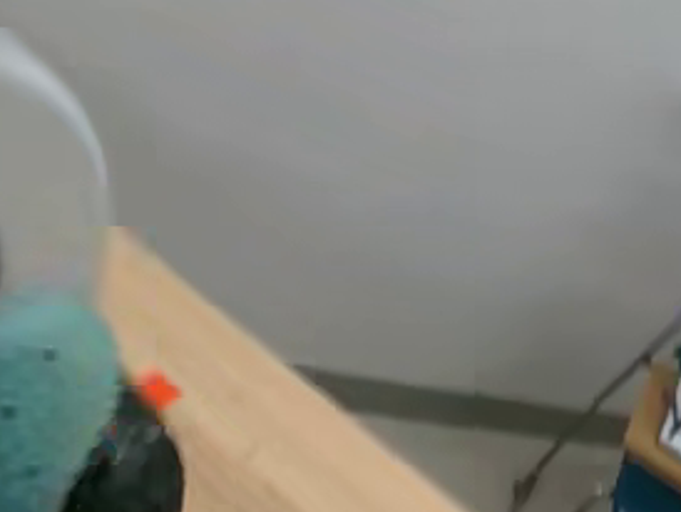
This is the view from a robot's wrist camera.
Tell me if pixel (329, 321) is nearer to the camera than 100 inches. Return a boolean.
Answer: True
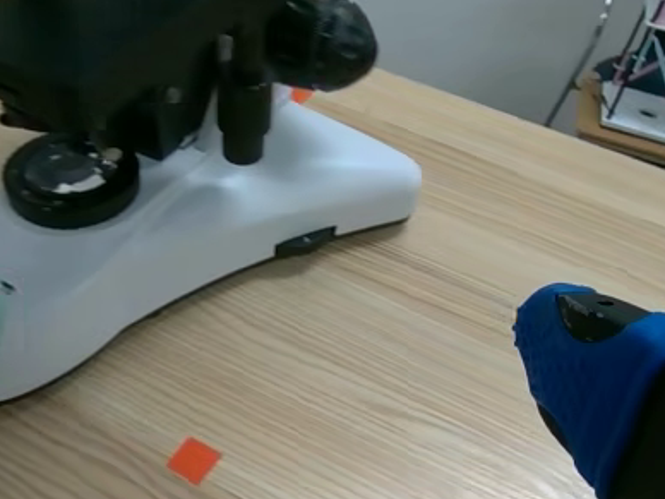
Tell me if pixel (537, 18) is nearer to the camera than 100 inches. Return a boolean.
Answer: True
